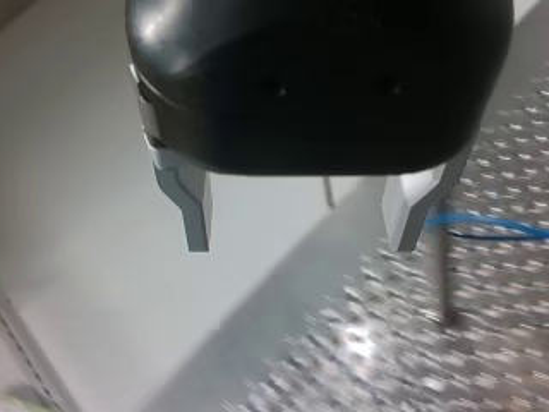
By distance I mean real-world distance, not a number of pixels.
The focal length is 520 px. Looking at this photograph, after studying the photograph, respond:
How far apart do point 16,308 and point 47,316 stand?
0.102 metres

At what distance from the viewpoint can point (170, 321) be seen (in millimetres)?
1191

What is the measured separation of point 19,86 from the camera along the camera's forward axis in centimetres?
184.3

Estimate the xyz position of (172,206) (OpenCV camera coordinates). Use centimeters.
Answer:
(-26.8, 0.2, 136.2)

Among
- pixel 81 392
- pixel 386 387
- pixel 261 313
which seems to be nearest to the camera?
pixel 386 387

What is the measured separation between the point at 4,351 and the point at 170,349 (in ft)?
1.425

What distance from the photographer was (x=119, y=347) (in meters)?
1.184

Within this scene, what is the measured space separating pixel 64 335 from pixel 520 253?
3.759 feet

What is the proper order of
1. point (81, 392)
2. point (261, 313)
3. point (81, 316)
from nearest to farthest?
point (261, 313) → point (81, 392) → point (81, 316)

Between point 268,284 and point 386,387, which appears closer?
point 386,387

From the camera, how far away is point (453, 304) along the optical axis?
33.7 centimetres

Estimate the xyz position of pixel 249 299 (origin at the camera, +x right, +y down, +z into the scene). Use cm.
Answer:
(-1.8, 6.8, 37.8)

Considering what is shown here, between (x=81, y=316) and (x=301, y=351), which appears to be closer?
(x=301, y=351)

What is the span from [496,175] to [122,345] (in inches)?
39.92

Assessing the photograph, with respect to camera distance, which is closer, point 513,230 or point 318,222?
point 513,230

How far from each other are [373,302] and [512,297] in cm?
8.5

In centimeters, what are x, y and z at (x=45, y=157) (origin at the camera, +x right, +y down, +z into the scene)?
(-70.6, -15.1, 159.9)

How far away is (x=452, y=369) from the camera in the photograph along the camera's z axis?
12.45 inches

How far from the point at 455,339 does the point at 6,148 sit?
1.687m

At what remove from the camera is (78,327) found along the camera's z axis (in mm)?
1237

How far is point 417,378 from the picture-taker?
0.319 metres

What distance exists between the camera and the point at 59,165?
1.559m

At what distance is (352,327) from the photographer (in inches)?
13.66
